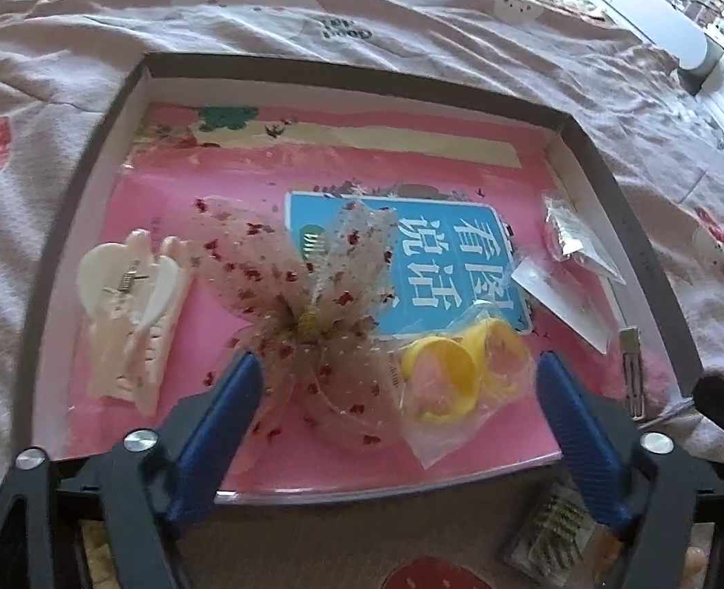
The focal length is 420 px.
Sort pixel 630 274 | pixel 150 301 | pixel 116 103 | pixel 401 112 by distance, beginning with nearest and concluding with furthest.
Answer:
pixel 150 301
pixel 116 103
pixel 630 274
pixel 401 112

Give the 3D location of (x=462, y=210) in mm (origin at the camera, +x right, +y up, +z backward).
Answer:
(57, 47, -232)

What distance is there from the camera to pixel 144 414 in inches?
5.37

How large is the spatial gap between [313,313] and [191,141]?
136 mm

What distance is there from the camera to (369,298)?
0.159 m

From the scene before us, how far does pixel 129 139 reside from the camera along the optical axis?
0.198m

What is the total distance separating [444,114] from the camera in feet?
0.856

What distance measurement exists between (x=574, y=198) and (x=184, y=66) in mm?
271

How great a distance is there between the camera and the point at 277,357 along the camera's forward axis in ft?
0.471

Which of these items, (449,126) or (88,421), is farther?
(449,126)

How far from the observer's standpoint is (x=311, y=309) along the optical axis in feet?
0.500

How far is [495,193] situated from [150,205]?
199 mm

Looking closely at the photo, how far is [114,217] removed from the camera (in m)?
0.178

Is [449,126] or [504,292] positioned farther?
[449,126]

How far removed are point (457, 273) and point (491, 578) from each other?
144 mm

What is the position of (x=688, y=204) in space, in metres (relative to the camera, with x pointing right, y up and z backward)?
(0.309, 0.078, -0.308)

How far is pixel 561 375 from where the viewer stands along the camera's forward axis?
0.319ft
